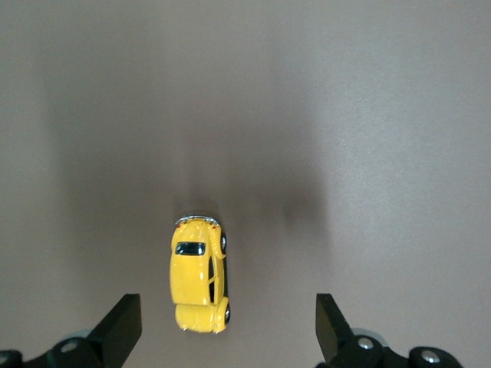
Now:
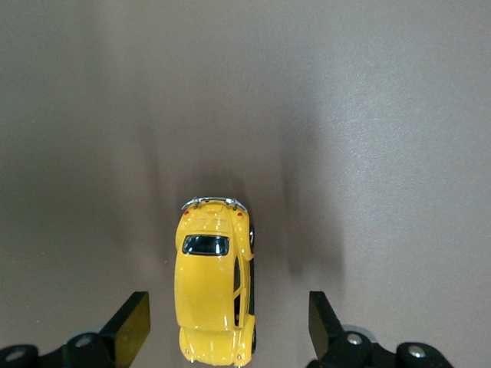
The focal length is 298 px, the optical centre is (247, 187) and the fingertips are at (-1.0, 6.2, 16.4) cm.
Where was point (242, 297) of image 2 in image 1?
[215, 283]
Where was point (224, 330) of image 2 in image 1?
[203, 305]
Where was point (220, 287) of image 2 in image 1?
[200, 277]
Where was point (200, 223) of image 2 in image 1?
[187, 234]
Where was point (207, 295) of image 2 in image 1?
[191, 282]
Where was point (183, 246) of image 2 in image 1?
[176, 249]
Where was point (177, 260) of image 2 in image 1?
[172, 258]
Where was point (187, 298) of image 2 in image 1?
[178, 285]
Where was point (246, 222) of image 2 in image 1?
[218, 233]
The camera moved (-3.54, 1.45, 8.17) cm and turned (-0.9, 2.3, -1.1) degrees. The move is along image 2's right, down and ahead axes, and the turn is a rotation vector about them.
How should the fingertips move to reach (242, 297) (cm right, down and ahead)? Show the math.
Same point in image 1: (215, 283)
Lens distortion: small
With the camera's turn undone = (215, 283) rotated by (0.9, -2.3, 1.1) degrees = (201, 278)
Shift in x = 201 - 242 = -41 px
Pixels from centre = 201 - 247 = -46 px
Depth = (focal length × move right - pixels from centre × move ahead) / shift = (298 × (-3.54) - (-46) × 8.17) / (-41) = (-1054.92 - (-375.82)) / (-41) = -679.1 / (-41) = 16.6 cm
Right of the camera = (x - centre x) × depth / focal length = (242 - 247) × 16.6 / 298 = -0.3 cm
Down from the camera = (y - centre y) × depth / focal length = (297 - 187) × 16.6 / 298 = 6.1 cm
Offset = (right, down, depth) - fingertips = (-0.3, 6.1, 16.6) - (-1.0, 6.2, 16.4) = (0.7, -0.1, 0.2) cm
Would the fingertips close on that exact spot? yes
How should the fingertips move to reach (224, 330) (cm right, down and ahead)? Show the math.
Same point in image 1: (203, 305)
Lens distortion: small
With the camera's turn undone = (203, 305) rotated by (0.9, -2.3, 1.1) degrees = (189, 299)
Shift in x = 189 - 224 = -35 px
Pixels from centre = 189 - 247 = -58 px
Depth = (focal length × move right - pixels from centre × move ahead) / shift = (298 × (-3.54) - (-58) × 8.17) / (-35) = (-1054.92 - (-473.86)) / (-35) = -581.06 / (-35) = 16.6 cm
Right of the camera = (x - centre x) × depth / focal length = (224 - 247) × 16.6 / 298 = -1.3 cm
Down from the camera = (y - centre y) × depth / focal length = (330 - 187) × 16.6 / 298 = 8.0 cm
Offset = (right, down, depth) - fingertips = (-1.3, 8.0, 16.6) - (-1.0, 6.2, 16.4) = (-0.3, 1.8, 0.2) cm
Would the fingertips close on that exact spot? maybe
